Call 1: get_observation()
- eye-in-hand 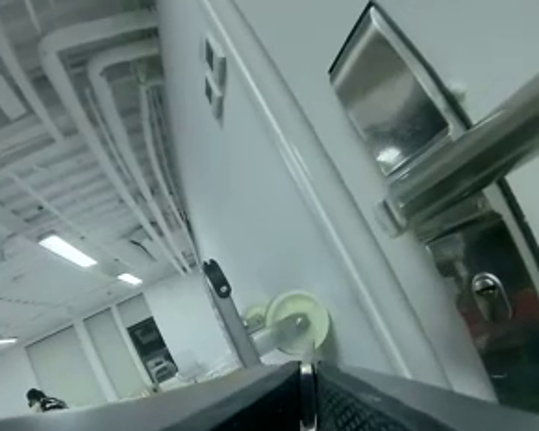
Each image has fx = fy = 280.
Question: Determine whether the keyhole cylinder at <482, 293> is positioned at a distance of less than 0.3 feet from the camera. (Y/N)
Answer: N.

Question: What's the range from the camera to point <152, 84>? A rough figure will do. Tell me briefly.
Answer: I'd say 5 feet.

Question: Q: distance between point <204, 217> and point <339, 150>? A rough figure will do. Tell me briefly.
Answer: I get 5 feet.

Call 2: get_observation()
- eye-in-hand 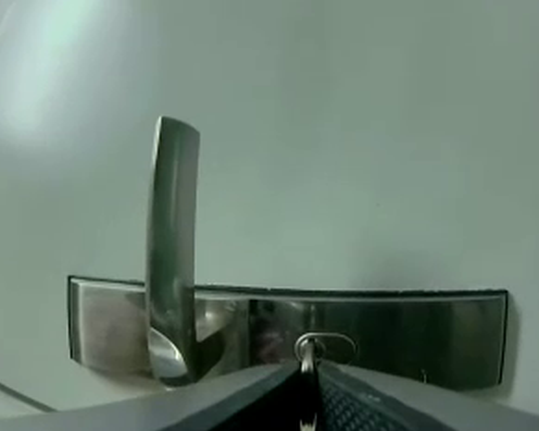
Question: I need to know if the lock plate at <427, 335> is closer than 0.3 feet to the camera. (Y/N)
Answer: N.

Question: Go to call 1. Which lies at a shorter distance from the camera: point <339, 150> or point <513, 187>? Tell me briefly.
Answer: The closer one is point <513, 187>.

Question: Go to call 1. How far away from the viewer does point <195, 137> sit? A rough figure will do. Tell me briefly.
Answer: 3 feet.

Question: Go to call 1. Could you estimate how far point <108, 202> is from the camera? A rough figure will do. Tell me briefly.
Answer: About 9 feet from the camera.

